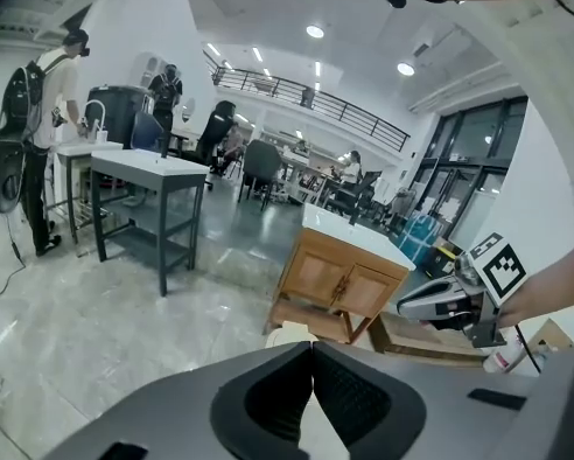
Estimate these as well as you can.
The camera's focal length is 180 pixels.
grey desk (x, y): [158, 192]
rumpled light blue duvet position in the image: Not in the image.
